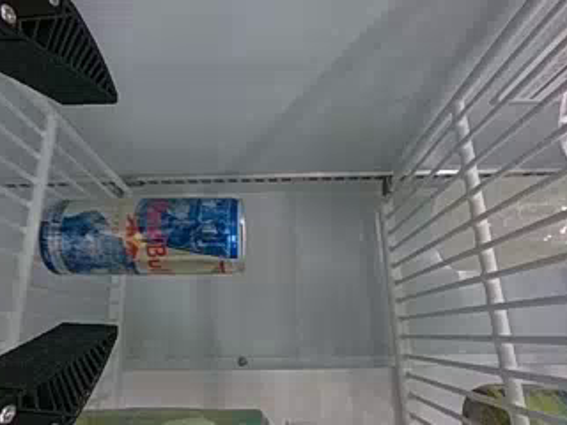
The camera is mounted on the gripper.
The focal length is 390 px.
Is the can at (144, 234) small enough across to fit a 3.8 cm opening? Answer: nope
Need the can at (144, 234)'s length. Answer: about 13.2 cm
